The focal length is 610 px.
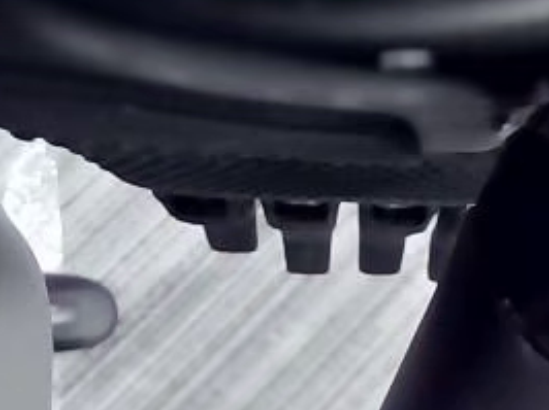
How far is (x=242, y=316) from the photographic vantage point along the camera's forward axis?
600mm

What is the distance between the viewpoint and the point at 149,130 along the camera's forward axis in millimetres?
69

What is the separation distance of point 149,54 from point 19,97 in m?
0.02

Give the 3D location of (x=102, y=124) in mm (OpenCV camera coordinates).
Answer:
(-17, -7, 70)

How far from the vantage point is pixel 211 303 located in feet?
1.96

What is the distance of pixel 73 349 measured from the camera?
58.1cm

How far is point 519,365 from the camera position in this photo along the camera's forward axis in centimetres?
5.9

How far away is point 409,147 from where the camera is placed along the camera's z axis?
64 millimetres

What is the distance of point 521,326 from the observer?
0.06 meters

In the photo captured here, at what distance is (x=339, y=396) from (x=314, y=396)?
2.7 cm

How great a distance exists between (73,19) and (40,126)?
1.7cm

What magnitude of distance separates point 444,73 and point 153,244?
0.56 m

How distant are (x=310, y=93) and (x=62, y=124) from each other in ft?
0.09

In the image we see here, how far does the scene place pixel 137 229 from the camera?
0.60 metres

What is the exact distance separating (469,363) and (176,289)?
0.55m

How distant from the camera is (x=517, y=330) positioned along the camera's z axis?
60mm

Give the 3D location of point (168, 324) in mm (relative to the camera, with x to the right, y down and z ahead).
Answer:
(-100, 113, 590)

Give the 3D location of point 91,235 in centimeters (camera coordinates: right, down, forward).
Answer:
(-16.0, 3.2, 59.4)
